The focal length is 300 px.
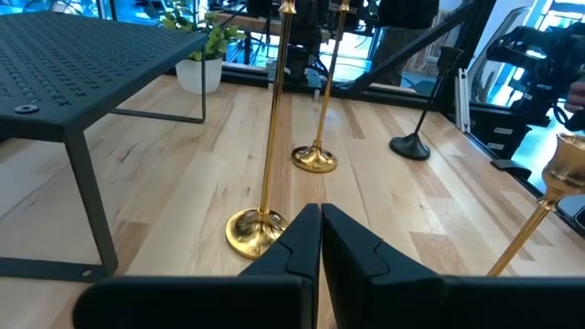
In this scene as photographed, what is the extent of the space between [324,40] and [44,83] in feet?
1.876

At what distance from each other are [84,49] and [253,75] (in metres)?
0.460

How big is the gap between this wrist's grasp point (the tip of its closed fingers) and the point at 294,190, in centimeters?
26.4

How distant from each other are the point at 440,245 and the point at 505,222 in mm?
123

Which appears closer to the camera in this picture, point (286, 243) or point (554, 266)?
point (286, 243)

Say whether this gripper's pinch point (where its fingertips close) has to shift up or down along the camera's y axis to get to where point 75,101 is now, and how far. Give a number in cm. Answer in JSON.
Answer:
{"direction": "up", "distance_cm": 5.9}

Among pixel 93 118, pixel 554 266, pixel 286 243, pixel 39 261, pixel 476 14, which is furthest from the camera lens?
pixel 476 14

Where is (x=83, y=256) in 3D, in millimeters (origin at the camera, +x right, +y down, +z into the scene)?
(-180, 76, 251)

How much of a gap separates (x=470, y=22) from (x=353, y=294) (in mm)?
746

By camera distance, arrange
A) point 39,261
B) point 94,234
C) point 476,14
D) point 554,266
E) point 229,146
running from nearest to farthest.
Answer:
point 94,234, point 39,261, point 554,266, point 229,146, point 476,14

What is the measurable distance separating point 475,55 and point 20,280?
0.826 meters

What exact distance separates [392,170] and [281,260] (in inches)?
16.36

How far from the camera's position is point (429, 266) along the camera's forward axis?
11.62 inches

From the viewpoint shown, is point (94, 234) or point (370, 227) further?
point (370, 227)

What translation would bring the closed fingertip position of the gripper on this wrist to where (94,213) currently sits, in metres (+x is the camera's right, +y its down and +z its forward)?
(-0.145, 0.012, 0.088)

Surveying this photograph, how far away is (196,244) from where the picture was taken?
279 mm

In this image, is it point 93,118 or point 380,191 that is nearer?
point 93,118

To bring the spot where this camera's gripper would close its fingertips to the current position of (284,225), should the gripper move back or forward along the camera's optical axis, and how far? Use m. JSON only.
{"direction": "forward", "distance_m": 0.201}

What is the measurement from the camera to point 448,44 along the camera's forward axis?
0.658 m

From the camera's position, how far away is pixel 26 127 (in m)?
0.156

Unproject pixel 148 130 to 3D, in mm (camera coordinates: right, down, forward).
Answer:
(-224, -57, 452)

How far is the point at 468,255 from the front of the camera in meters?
0.316

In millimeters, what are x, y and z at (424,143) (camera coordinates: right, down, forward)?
(244, -44, 554)

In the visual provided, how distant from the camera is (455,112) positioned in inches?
27.69

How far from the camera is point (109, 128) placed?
0.441 metres

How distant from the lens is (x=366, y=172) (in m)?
0.435

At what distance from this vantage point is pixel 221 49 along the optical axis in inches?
21.83
